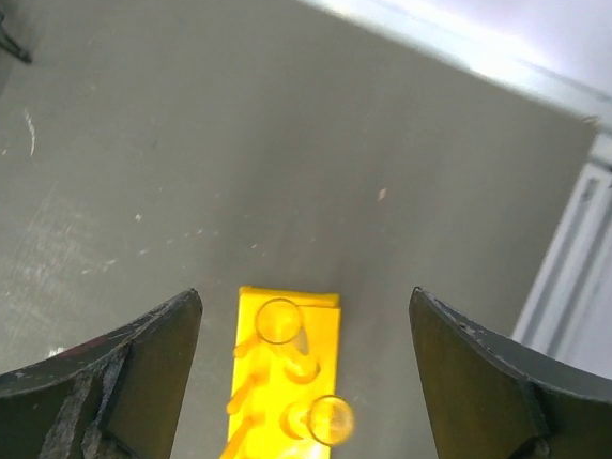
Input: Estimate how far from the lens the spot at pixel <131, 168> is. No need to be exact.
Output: Around 0.35 m.
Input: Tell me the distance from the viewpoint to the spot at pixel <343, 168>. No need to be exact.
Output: The camera is 0.35 m from the spot at pixel <343, 168>.
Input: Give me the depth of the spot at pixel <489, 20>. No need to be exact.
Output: About 0.34 m.
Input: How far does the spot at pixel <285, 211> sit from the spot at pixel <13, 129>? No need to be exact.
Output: Best guess: 0.24 m.
